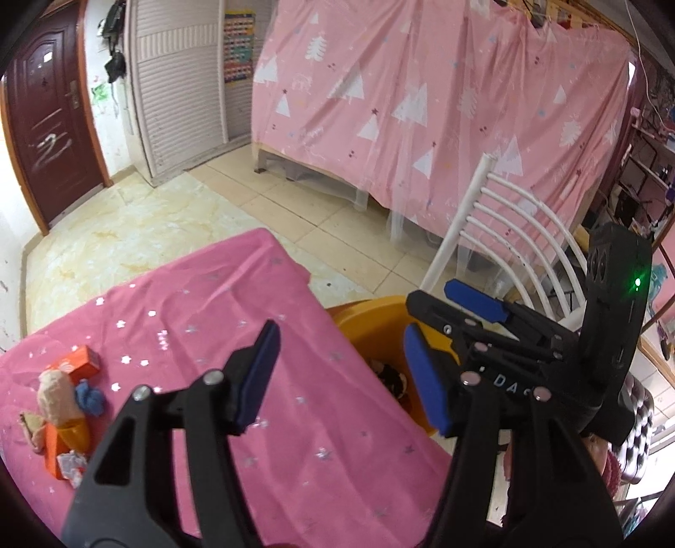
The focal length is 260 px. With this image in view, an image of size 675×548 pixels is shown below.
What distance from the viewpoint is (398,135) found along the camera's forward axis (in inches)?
45.54

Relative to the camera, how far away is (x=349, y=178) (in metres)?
1.40

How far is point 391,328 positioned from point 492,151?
3.536 ft

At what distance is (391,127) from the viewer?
3.794ft

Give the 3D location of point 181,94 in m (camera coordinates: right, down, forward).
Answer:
(-1.205, -1.299, 1.353)

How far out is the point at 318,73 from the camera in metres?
1.16

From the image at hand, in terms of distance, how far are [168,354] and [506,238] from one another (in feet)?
4.22

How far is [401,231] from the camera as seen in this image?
139.7 cm

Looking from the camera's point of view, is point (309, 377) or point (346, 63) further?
point (346, 63)

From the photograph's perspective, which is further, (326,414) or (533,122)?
(533,122)

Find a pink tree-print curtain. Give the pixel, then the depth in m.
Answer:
(443,106), 0.962 m

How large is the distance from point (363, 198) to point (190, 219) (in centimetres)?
108.7

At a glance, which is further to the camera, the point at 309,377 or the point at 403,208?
the point at 403,208

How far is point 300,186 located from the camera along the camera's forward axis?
5.793ft

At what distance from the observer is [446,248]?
56.3 centimetres

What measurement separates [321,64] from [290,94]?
28.3 cm

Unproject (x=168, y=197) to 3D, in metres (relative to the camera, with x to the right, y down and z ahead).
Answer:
(-1.278, -0.510, 1.563)

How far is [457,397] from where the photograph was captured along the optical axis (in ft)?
0.23

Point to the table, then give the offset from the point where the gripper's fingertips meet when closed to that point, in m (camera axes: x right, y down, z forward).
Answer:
(203, 321), offset (-0.141, 0.021, 0.105)
